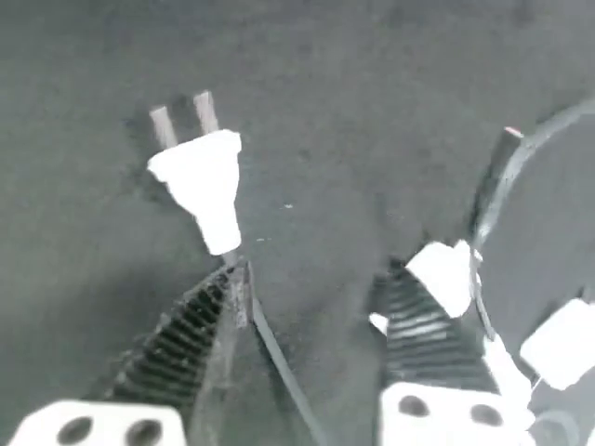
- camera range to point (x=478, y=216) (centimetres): 21.3
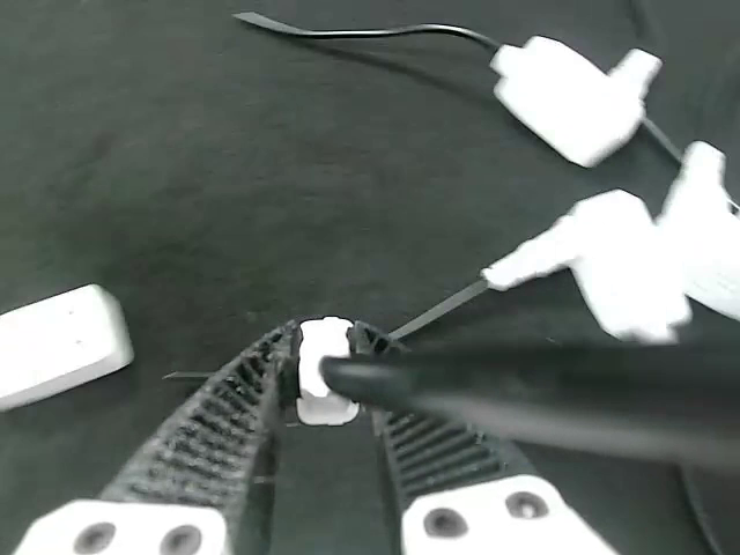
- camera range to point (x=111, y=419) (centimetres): 19.3
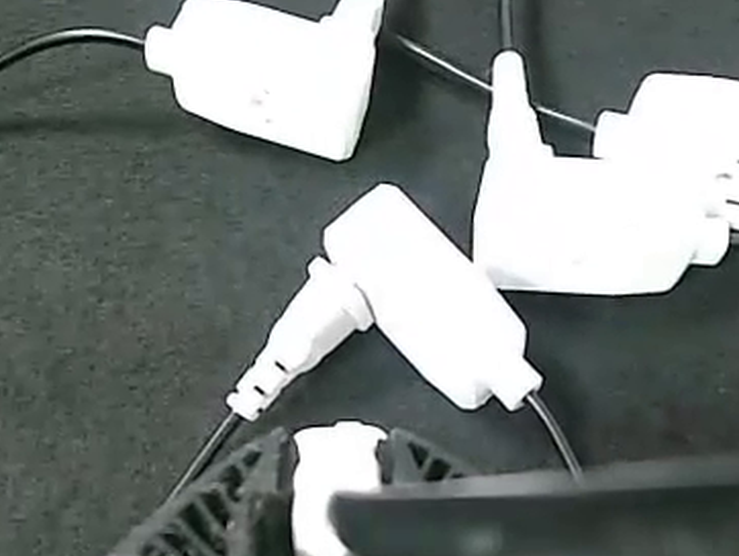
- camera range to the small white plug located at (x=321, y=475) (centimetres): 12.3
